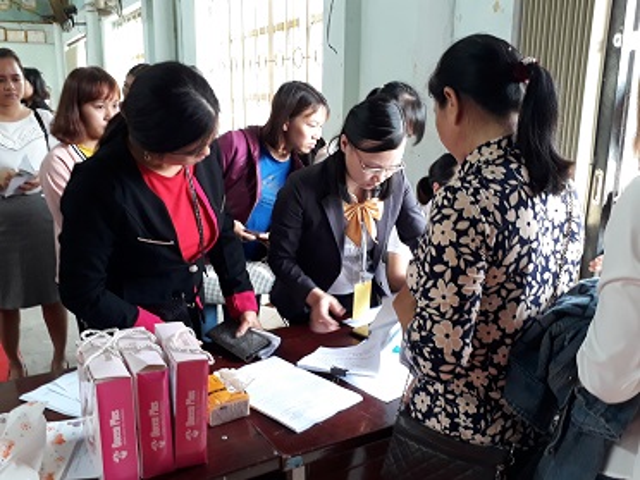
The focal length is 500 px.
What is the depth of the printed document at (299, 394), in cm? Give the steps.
Endpoints: (237, 370), (335, 414)
True size ≈ 24.2 cm
Size in pixels = √((335 - 237)² + (414 - 370)²) = 107 px
Depth = focal length × true size / size in pixels = 500 × 24.2 / 107 = 113.1 cm
